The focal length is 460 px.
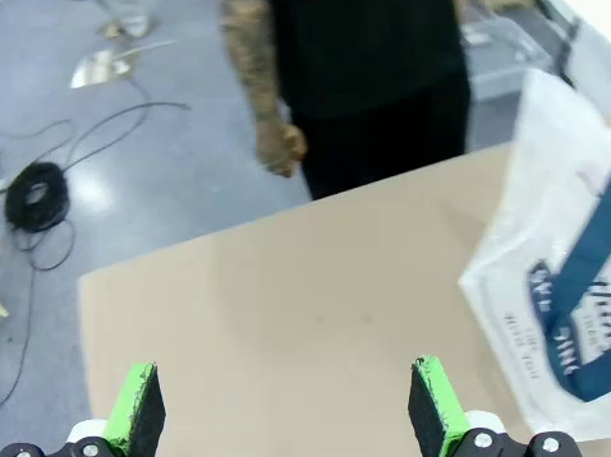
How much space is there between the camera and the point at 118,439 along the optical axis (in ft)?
0.31

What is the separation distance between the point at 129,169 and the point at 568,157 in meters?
1.92

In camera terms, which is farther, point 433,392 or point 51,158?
point 51,158

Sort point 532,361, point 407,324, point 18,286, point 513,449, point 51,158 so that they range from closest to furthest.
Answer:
point 513,449 < point 532,361 < point 407,324 < point 18,286 < point 51,158

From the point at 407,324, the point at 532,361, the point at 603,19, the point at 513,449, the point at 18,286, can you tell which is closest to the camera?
the point at 513,449

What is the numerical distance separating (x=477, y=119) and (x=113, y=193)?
5.368 ft

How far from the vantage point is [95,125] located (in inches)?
84.93

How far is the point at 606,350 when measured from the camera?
0.34 m

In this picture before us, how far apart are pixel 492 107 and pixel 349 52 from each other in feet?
5.05

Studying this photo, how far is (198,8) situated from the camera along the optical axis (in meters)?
2.60

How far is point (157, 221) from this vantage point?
1.82m

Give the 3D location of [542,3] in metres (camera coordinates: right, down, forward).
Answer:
(1.521, -1.444, 2.449)

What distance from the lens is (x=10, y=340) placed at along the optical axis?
1.64 meters

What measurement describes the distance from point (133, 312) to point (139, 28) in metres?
2.43

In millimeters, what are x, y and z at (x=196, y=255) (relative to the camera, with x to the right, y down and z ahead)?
(-153, 38, 636)

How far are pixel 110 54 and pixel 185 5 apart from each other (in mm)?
577

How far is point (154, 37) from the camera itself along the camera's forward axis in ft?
8.16

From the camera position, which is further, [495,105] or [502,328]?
[495,105]

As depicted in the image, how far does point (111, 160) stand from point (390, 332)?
183.4 centimetres

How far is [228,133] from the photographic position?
200.8cm

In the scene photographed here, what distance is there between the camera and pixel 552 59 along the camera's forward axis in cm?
216.7

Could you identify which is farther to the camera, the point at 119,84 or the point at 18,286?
the point at 119,84

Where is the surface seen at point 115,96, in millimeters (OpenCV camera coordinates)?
(-1004, -706, 2249)
